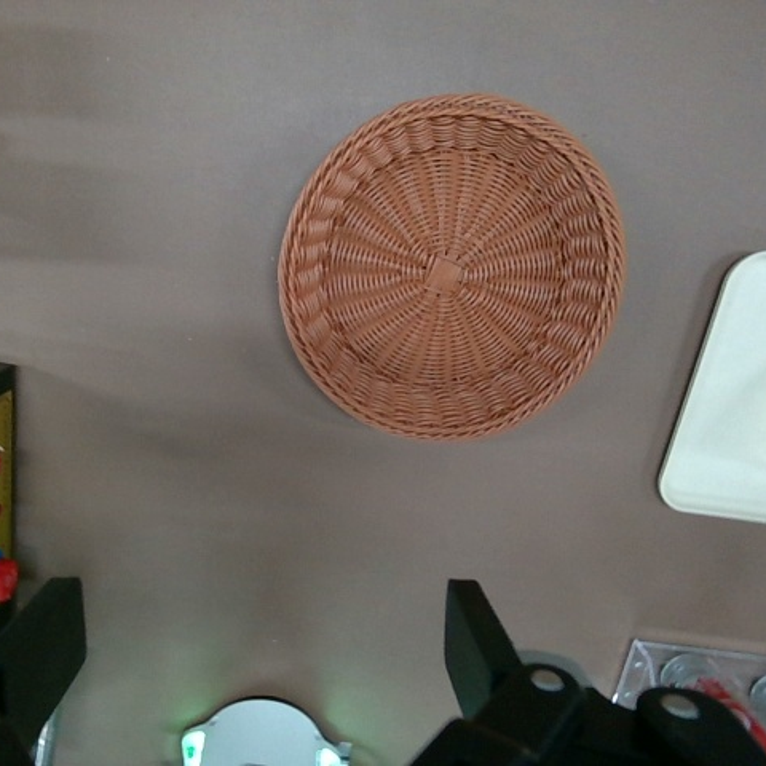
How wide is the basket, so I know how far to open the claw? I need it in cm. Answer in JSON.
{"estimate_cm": 29.2}
